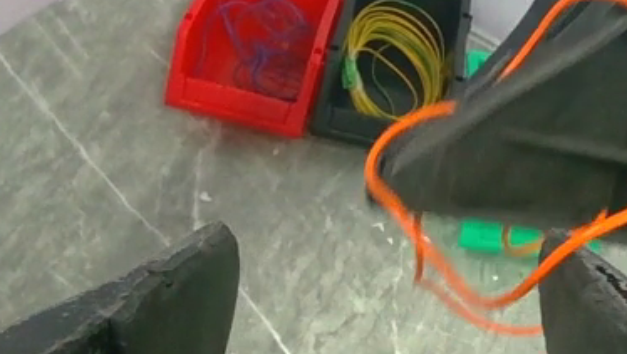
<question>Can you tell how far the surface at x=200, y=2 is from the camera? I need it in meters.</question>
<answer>0.640 m</answer>
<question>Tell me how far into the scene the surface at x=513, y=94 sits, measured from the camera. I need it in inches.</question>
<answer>7.1 in</answer>
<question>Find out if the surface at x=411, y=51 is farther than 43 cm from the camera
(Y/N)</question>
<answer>Y</answer>
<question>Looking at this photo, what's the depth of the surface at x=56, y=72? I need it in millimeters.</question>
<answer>680 mm</answer>
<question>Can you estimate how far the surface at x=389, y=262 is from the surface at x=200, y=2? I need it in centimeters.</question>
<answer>27.6 cm</answer>
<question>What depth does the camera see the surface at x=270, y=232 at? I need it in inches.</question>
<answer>23.9 in</answer>
